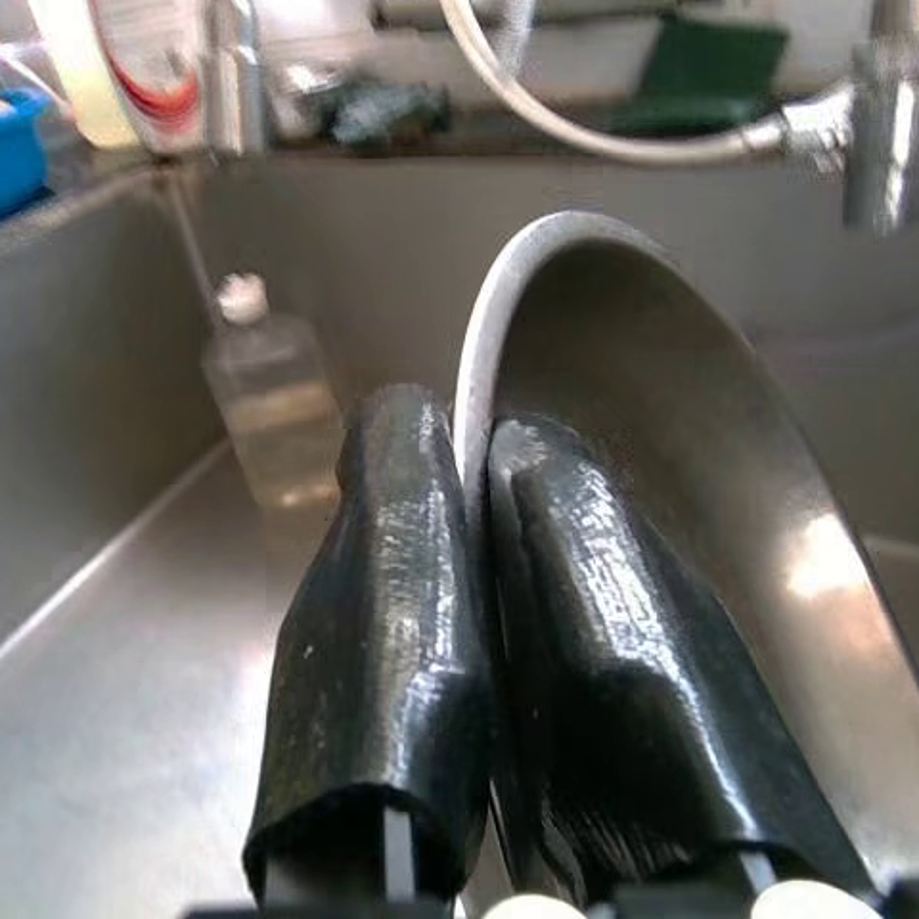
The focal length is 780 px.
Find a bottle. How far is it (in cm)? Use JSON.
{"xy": [263, 362], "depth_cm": 49.4}
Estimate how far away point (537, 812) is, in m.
0.067
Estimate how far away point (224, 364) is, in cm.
50.0
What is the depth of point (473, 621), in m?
0.061
